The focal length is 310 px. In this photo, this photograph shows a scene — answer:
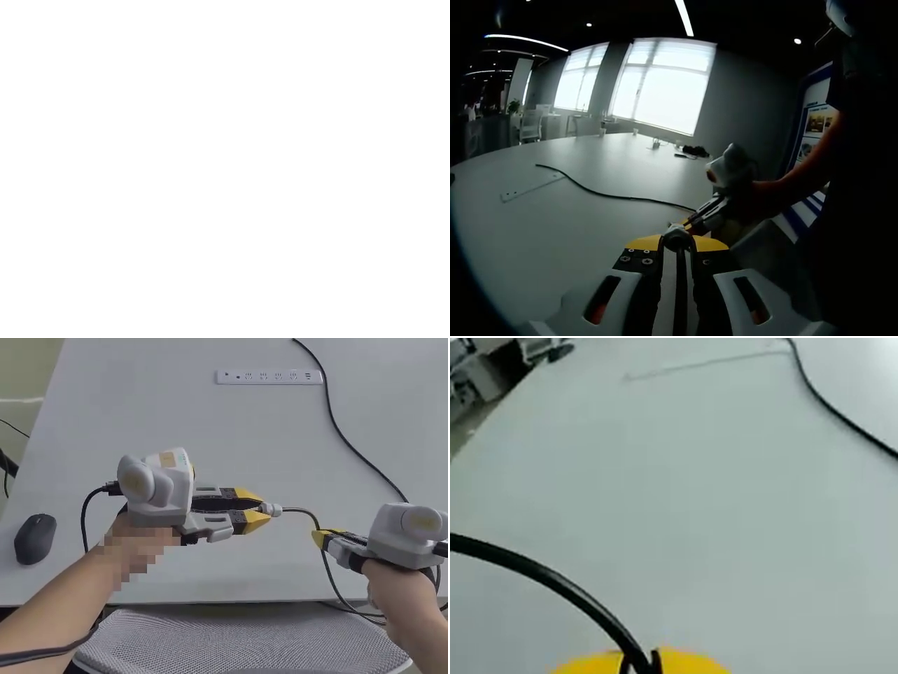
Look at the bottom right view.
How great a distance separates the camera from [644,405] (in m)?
0.441

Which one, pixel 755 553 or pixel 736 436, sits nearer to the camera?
pixel 755 553

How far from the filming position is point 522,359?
2.764 m

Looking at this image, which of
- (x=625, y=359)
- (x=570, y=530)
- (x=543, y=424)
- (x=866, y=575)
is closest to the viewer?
(x=866, y=575)

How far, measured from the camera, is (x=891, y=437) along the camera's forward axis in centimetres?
25.9

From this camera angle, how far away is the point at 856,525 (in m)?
0.215

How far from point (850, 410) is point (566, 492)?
0.353 meters

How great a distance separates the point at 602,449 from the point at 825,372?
33.2 centimetres

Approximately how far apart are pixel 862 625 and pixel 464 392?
4743 millimetres

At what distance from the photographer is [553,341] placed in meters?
2.343

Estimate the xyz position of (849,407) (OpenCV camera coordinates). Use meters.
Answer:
(0.210, -0.112, 0.309)

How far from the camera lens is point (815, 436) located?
29.4cm

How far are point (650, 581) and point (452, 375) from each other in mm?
4695

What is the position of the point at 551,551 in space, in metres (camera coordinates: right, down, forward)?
(-0.123, 0.047, 0.293)

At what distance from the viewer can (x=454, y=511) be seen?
42.2cm

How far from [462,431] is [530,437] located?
11.156 ft

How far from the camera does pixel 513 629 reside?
0.239 metres

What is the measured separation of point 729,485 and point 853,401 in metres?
0.200

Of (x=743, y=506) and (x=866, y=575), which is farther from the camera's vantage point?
(x=743, y=506)

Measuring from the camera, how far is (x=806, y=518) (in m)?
0.235

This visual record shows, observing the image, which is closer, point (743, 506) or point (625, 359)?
point (743, 506)

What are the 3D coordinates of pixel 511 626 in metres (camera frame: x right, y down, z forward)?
(-0.146, 0.114, 0.242)

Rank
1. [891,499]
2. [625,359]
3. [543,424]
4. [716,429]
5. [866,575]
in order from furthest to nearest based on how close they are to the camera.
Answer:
[625,359] → [543,424] → [716,429] → [891,499] → [866,575]
